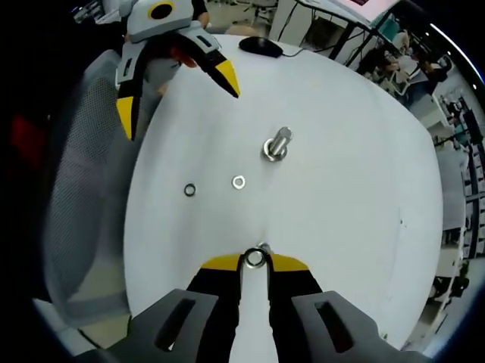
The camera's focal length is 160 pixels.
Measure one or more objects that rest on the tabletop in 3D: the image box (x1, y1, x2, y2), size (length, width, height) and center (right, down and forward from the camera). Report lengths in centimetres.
1. silver metal bolt: [262, 127, 293, 162], [3.5, 2.7, 6.6], [4.6, -4.7, 21.2] cm

